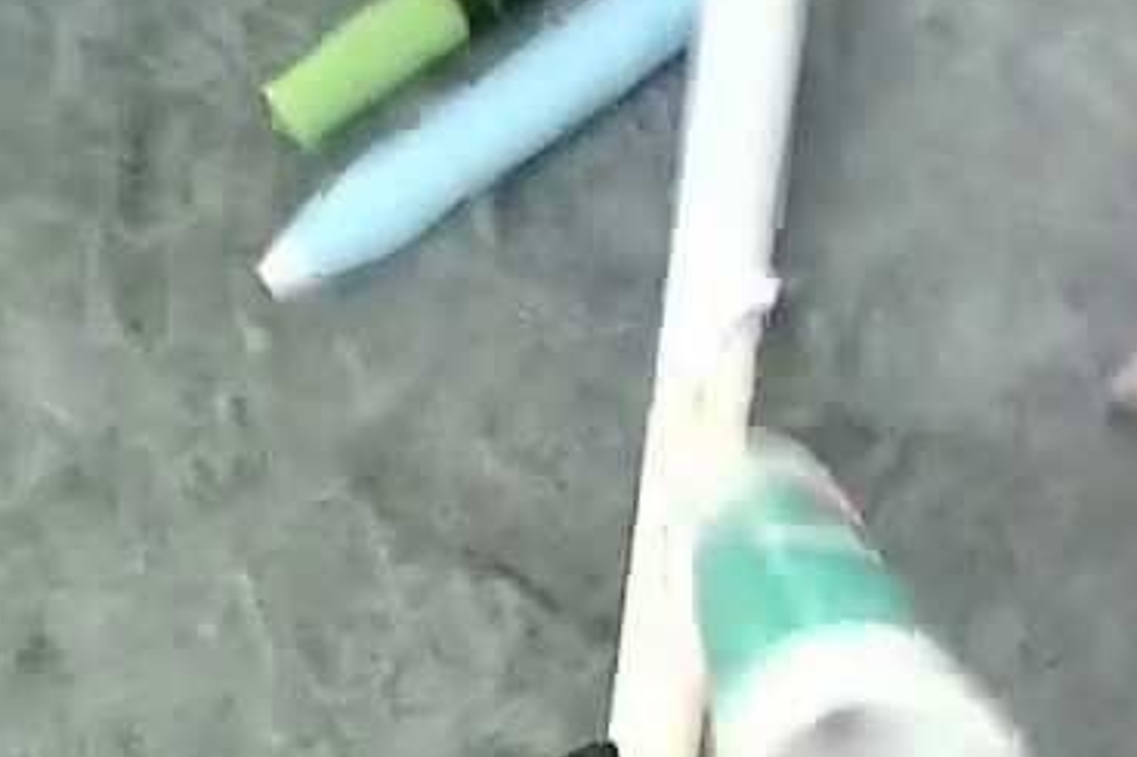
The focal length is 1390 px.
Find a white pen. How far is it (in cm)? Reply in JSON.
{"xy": [721, 295], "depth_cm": 17.0}
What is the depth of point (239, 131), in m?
0.18
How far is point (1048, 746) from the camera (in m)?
0.20
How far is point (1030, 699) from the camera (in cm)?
19.7
